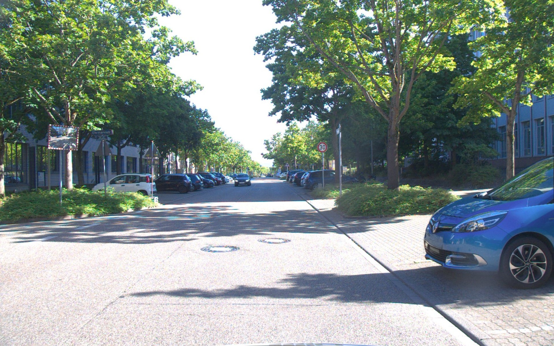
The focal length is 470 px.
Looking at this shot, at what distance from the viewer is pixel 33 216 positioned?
16.9 meters

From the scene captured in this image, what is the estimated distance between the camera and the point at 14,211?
16.7 m

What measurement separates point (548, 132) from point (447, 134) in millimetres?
8861

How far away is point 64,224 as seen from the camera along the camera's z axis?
593 inches

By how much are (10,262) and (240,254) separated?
406 cm

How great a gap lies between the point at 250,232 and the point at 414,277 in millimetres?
5938

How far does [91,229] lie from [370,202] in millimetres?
8646

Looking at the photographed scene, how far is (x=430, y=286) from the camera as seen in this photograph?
6.28 metres

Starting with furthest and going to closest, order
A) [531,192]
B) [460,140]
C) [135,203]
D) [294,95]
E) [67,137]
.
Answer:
[460,140]
[294,95]
[135,203]
[67,137]
[531,192]

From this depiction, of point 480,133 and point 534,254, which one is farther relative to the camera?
point 480,133

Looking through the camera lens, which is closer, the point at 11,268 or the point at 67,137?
the point at 11,268

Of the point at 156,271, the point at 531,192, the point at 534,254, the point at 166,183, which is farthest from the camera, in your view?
the point at 166,183

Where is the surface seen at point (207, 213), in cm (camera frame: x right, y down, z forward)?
(-291, 162, 1820)

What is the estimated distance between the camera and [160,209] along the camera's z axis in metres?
21.2

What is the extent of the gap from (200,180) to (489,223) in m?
37.0

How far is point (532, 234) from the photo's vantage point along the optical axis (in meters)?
5.95

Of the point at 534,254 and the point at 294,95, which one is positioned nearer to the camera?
the point at 534,254

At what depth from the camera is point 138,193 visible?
73.7 ft

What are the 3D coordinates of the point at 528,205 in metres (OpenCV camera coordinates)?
(3.16, 0.43, 5.95)

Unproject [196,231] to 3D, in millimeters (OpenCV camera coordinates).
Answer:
(-2275, 1556, 12410)

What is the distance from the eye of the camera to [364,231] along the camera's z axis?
12.3 meters

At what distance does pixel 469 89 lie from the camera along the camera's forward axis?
18.5 meters

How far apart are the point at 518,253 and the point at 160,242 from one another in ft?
23.9
